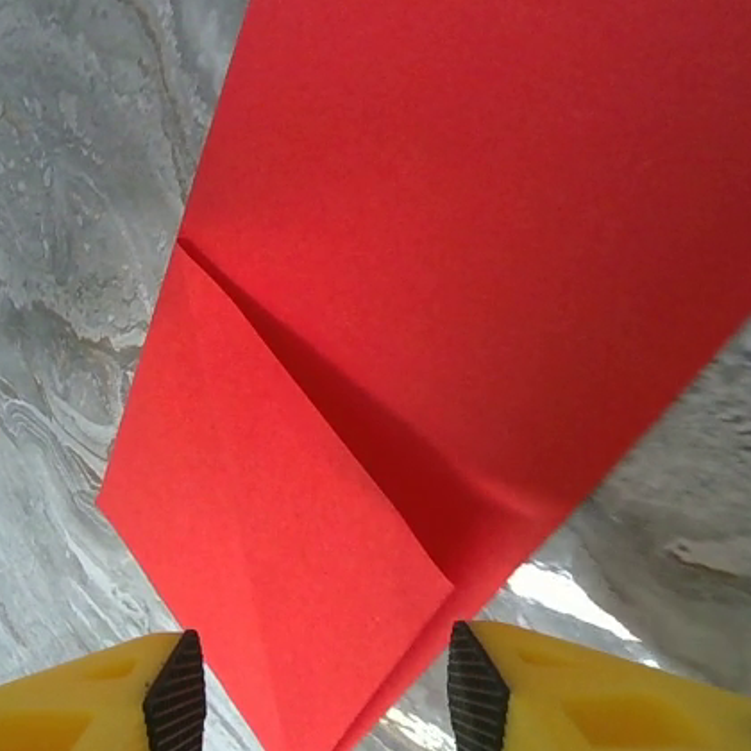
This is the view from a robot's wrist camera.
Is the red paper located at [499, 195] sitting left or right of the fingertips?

Right

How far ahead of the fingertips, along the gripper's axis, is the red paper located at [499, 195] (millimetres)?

30 mm

